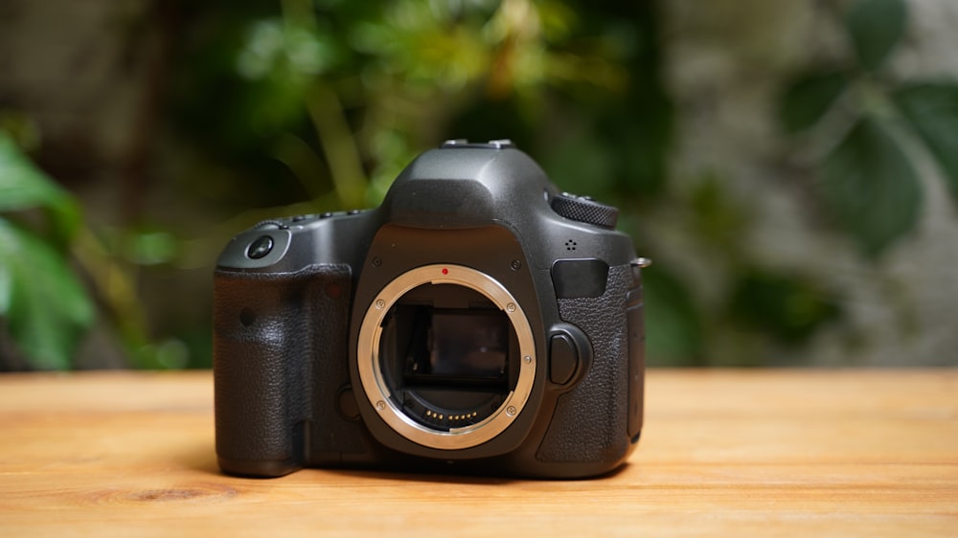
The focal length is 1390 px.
Before the grasp: does the metal lens mount ring fit within a 10 cm grip aperture?
yes
Measure the width of the camera grip at 267,365 from the image.
4.4 cm
Judging by the image, how wide do you think the camera mirror is?
3.5 cm
Figure out the length of the camera grip at 267,365.
7.0 cm
